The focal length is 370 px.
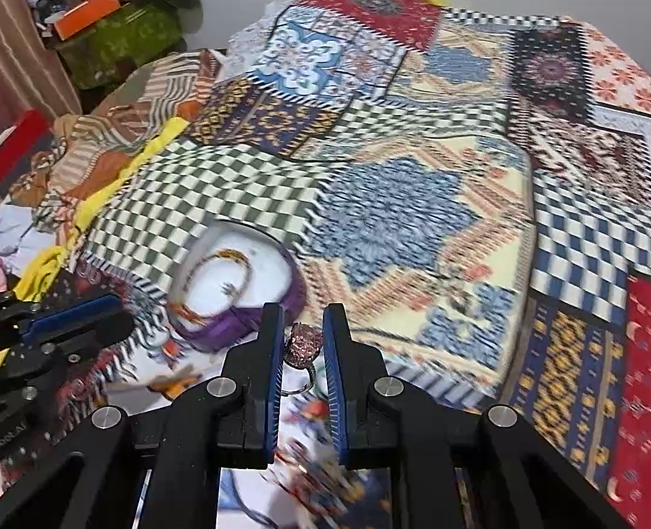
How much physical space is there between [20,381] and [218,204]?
249 millimetres

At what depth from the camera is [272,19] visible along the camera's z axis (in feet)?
1.675

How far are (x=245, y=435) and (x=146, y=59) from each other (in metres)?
1.685

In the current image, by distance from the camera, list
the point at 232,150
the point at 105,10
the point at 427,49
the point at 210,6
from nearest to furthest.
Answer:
the point at 232,150 < the point at 427,49 < the point at 105,10 < the point at 210,6

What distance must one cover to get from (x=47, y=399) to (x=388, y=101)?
1.579 feet

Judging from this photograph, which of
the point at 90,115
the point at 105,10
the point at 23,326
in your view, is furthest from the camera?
the point at 105,10

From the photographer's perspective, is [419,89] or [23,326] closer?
[23,326]

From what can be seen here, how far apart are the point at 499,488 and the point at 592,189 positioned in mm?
345

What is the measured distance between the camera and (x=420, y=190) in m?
0.286

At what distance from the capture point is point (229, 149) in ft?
1.254

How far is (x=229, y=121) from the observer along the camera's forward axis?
0.438 m

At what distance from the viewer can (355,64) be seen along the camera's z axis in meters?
0.473

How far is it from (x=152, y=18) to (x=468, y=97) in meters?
1.478

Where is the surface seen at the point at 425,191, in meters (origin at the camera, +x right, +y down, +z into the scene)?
(0.081, -0.057, 0.286)

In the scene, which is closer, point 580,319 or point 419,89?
point 580,319

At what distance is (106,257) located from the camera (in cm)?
34.0

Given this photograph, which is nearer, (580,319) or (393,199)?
(580,319)

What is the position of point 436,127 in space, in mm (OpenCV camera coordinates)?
(116, -136, 347)

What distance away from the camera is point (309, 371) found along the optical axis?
0.681ft

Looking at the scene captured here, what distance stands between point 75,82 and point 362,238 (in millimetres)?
1804

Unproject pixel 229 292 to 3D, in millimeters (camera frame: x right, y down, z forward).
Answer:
(-67, 20, 256)

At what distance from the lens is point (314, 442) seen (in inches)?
7.12

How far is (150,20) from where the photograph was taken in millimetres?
1208
